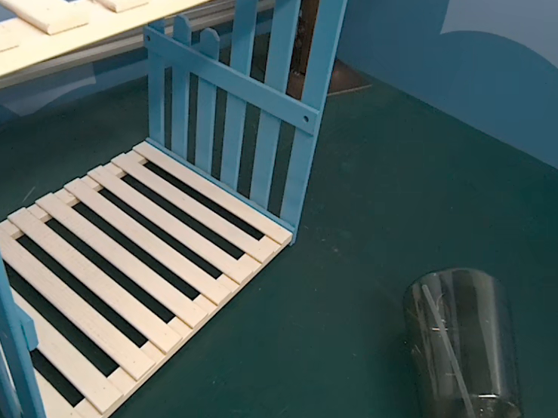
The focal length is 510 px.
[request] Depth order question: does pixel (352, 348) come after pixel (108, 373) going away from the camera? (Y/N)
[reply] Y
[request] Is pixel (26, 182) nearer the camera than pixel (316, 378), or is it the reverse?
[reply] It looks like pixel (316, 378) is nearer.
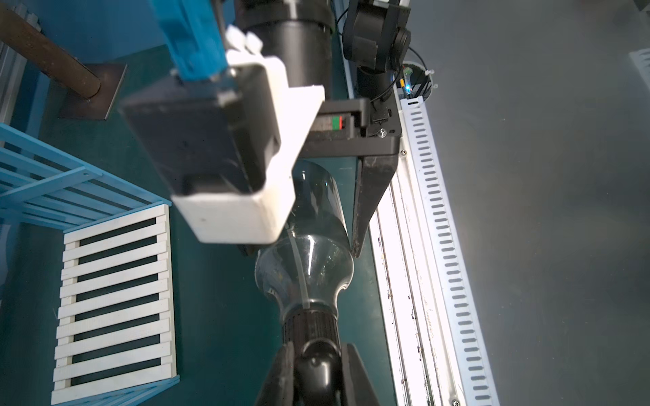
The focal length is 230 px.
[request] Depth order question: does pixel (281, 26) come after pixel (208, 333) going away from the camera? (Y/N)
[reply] N
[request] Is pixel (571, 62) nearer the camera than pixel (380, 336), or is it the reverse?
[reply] It looks like pixel (380, 336) is nearer.
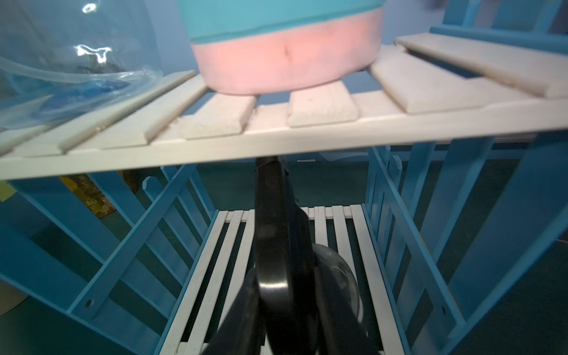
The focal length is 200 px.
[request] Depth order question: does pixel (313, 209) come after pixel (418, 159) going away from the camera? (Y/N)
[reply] Y
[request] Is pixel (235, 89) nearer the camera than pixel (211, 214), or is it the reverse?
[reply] It looks like pixel (235, 89) is nearer.
